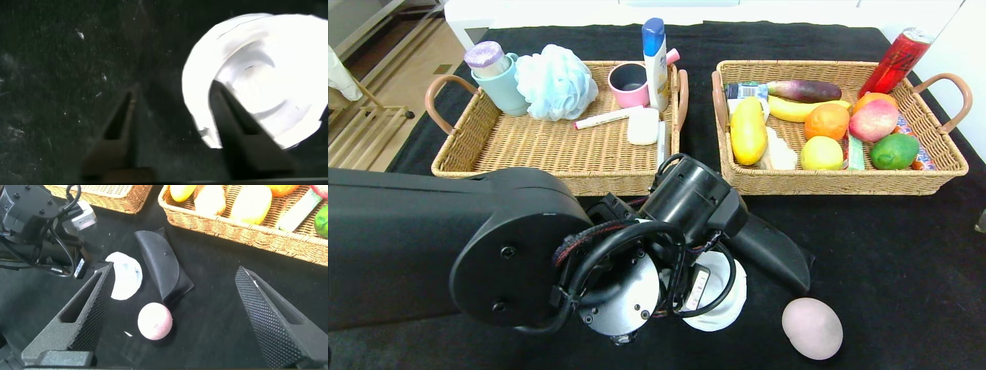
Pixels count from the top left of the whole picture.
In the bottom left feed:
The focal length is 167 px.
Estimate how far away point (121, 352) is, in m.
0.352
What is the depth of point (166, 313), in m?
0.311
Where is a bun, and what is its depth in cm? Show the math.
Pixel: (155, 321)
Endpoints: (155, 302), (155, 339)
Apparent size = 339 - 302 = 37 px
Physical size ~ 6.7 cm
Distance from the camera = focal length * physical size / apparent size = 167 * 6.7 / 37 = 30.2 cm
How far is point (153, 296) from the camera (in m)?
0.363
